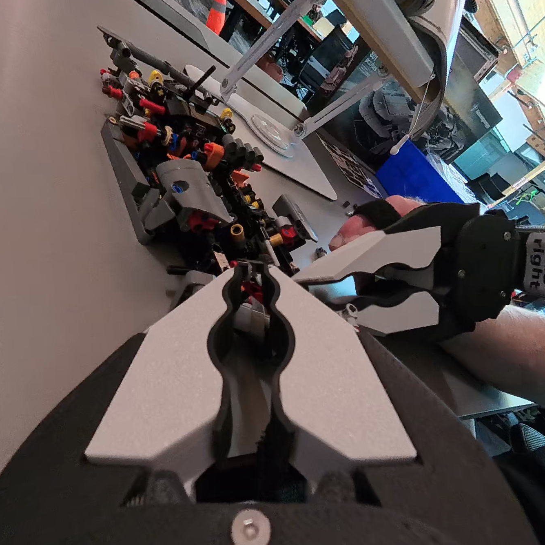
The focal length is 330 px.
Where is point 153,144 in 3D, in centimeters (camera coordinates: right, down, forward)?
(-7.8, -8.2, 21.9)

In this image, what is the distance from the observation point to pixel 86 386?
73mm

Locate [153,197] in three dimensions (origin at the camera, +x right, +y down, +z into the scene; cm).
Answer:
(-6.5, -4.0, 18.0)

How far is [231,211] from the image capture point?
21.3 centimetres

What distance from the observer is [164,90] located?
23.2cm

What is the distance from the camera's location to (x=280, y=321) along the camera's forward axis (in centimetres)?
10.0

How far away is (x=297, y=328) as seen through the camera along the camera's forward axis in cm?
9.5

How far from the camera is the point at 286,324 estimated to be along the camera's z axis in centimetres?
9.7

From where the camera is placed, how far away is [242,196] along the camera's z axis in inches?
8.46

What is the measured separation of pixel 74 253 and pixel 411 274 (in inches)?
8.15

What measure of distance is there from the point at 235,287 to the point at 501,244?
20.0 centimetres

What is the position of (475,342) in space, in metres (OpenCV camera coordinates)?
(0.214, 0.076, 0.358)

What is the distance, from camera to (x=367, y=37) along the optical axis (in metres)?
0.37

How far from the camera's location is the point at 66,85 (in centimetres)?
23.6
